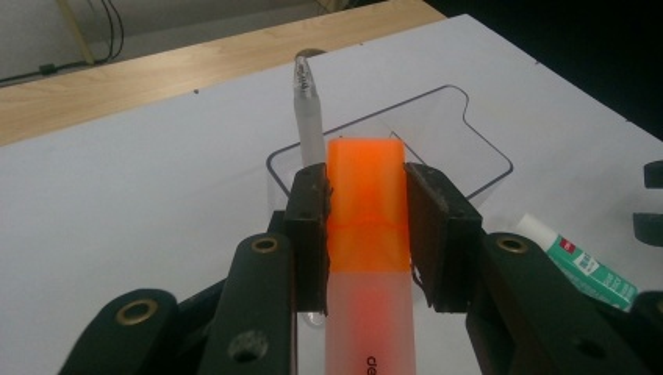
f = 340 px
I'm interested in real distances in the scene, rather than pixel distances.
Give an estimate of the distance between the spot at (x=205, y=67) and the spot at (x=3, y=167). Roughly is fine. 20 centimeters.
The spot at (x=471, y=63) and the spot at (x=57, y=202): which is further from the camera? The spot at (x=471, y=63).
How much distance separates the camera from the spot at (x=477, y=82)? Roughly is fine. 39 centimeters.
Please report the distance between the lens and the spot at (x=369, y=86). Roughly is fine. 36 centimeters.
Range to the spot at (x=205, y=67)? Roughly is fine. 37 centimeters.
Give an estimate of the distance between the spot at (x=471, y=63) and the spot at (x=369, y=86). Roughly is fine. 15 centimeters.
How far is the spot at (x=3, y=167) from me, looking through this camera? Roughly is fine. 24 centimeters.
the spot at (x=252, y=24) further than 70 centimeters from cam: Yes.
